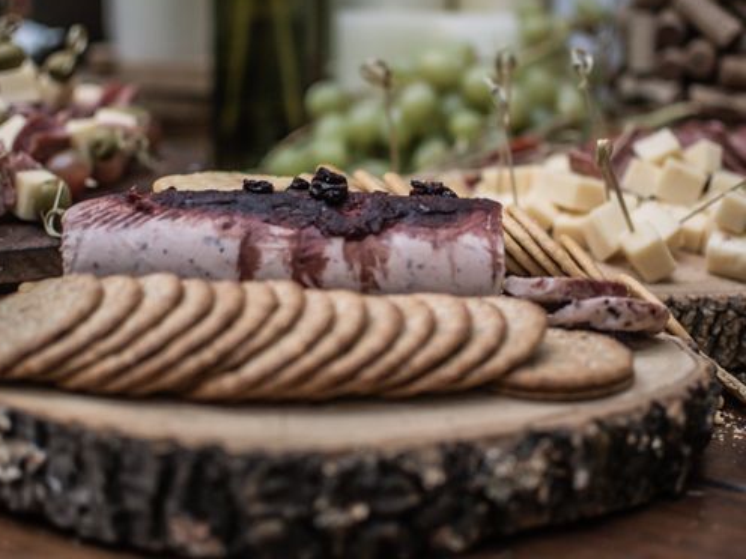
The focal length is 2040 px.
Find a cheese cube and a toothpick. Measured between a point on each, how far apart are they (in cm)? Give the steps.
Cheese cube: at (570, 190), depth ≈ 96.1 cm
Toothpick: at (387, 86), depth ≈ 97.9 cm
Difference across the image ≈ 9.9 cm
Depth difference = 97.9 − 96.1 = 1.8 cm
Total distance = √(difference across the image² + depth difference²) = √(9.9² + 1.8²) = 10.1 cm
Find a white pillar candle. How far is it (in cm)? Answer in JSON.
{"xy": [414, 35], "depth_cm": 144.0}
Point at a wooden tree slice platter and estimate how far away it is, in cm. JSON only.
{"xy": [307, 460], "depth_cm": 70.7}
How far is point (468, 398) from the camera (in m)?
0.749
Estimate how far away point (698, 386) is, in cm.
76.8
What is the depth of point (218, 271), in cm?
79.3
